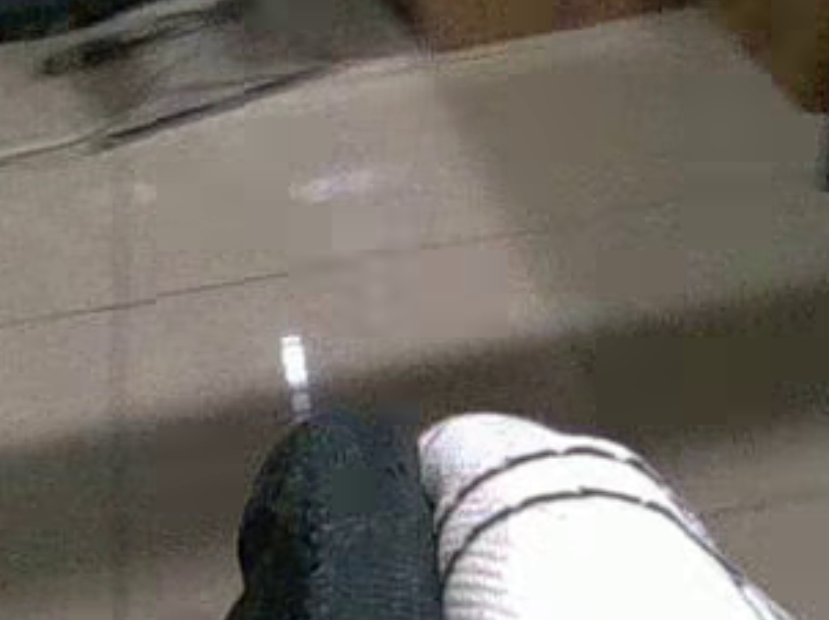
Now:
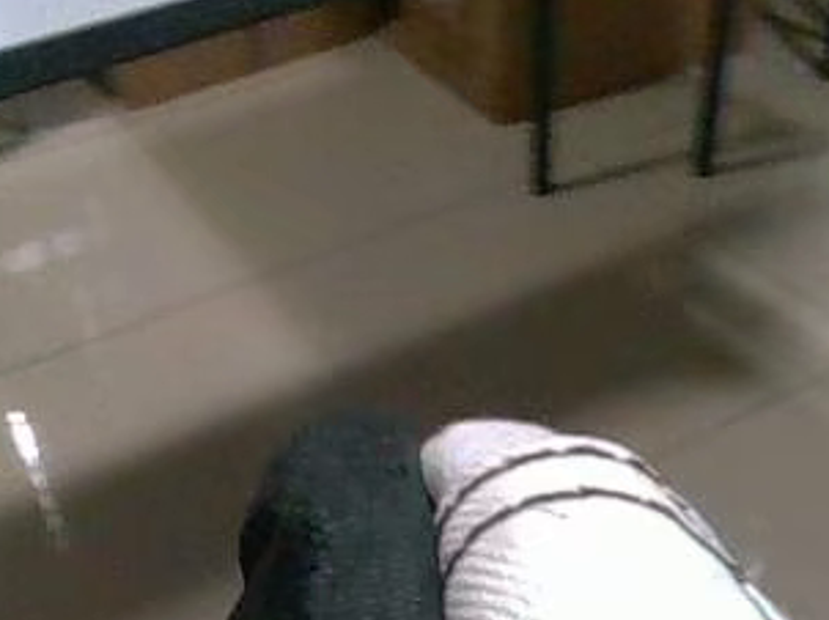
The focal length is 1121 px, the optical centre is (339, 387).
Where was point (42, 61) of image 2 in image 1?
out of view
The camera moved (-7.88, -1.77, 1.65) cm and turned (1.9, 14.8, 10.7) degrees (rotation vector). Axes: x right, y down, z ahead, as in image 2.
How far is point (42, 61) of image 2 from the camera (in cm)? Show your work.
Same point in image 1: out of view, so can't triangulate
Depth ≈ 39.6 cm
